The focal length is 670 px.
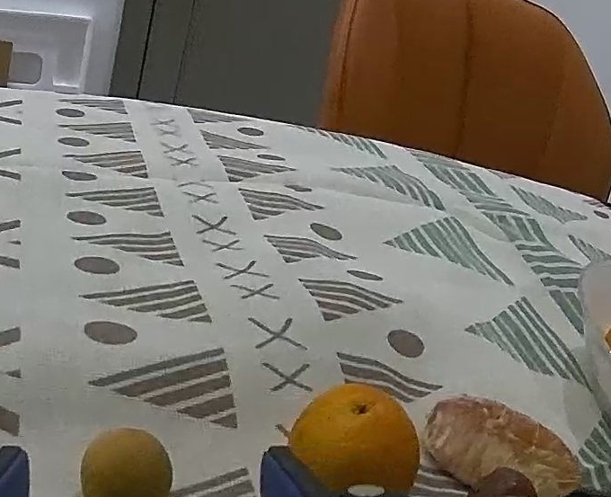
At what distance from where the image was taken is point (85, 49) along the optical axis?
1.515 m

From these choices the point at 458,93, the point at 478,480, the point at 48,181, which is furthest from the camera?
the point at 458,93

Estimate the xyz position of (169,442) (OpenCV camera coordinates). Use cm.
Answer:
(-4.1, 6.0, 19.7)

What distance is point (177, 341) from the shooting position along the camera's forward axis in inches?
9.06

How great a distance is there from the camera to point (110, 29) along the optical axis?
1.530 metres

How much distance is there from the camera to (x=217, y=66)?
1.656 m

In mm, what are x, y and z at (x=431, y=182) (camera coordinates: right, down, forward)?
(92, -47, 476)

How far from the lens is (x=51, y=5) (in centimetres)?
145.7

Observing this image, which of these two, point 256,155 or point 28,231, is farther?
point 256,155

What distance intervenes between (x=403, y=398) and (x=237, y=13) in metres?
1.511

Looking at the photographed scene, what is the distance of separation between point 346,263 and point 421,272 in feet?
0.148

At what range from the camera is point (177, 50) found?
1607 millimetres

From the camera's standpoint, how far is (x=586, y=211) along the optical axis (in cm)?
56.5

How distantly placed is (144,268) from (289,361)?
2.93 inches

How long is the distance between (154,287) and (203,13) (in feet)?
4.787

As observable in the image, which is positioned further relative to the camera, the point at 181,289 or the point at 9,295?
the point at 181,289

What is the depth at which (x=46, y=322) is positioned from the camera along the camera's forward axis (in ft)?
0.715

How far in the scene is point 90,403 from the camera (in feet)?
0.643

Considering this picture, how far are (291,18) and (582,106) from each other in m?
0.974

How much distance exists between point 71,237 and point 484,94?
691 mm

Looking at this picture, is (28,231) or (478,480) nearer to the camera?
(478,480)

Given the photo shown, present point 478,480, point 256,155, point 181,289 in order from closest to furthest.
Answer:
1. point 478,480
2. point 181,289
3. point 256,155

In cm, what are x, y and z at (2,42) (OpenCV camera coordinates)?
(-69.3, -50.4, 141.7)
